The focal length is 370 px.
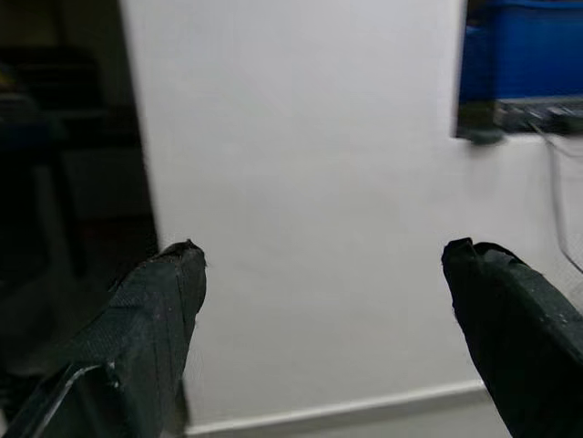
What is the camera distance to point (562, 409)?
63 mm

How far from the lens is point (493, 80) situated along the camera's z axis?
84.8cm

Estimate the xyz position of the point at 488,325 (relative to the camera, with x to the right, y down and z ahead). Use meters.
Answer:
(0.042, 0.024, 0.080)

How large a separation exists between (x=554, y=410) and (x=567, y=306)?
0.061 feet

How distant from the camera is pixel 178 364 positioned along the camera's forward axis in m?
0.083

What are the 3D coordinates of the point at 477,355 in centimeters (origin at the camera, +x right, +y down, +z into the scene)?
(4.3, 3.3, 8.7)

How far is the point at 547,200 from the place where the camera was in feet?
3.075

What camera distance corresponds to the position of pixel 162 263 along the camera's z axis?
8.6 cm

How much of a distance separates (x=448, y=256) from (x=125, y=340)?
0.266ft

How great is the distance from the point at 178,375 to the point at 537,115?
1046 millimetres

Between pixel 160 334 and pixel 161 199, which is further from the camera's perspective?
pixel 161 199

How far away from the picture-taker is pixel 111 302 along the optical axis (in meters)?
0.070

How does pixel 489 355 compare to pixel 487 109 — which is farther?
pixel 487 109

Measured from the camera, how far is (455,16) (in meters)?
0.800

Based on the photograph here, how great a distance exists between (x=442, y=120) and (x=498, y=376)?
86.9cm

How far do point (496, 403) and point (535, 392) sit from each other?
16mm

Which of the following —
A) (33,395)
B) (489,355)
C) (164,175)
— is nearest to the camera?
(33,395)

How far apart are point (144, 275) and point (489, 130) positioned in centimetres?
95.5

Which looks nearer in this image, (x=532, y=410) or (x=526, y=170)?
(x=532, y=410)

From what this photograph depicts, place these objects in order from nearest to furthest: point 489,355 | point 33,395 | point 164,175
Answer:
point 33,395
point 489,355
point 164,175

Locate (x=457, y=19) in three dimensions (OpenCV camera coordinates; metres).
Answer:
(0.356, -0.427, 0.802)

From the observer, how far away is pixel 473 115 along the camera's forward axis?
860 millimetres

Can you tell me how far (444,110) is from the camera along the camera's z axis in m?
0.848
